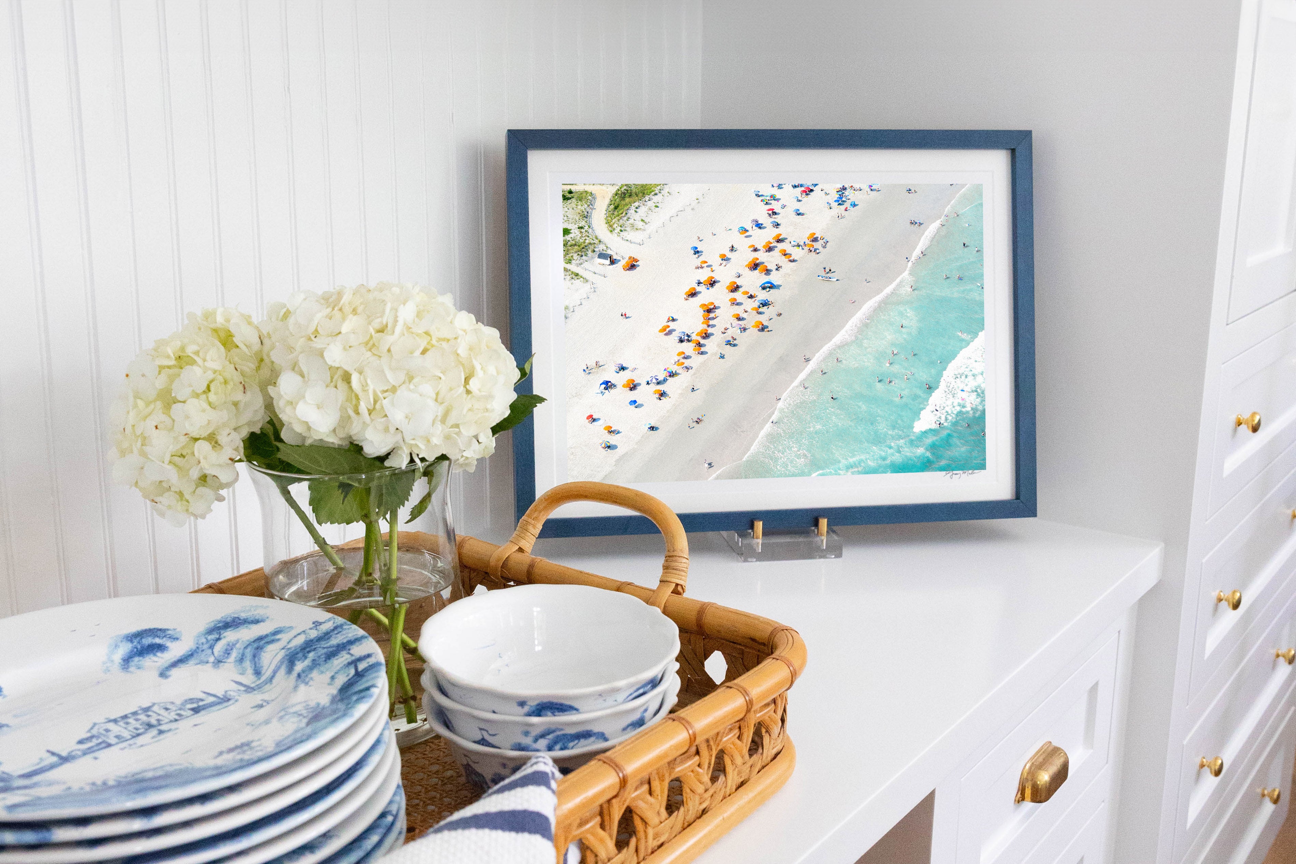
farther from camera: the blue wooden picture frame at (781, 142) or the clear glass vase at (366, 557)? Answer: the blue wooden picture frame
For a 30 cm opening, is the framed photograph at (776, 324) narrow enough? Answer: nope
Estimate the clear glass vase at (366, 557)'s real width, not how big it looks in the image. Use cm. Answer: 13.0 cm
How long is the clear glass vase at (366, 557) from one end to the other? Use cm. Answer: 19.3 cm
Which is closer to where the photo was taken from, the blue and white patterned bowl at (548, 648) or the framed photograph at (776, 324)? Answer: the blue and white patterned bowl
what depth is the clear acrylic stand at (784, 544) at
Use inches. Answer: 54.0 in
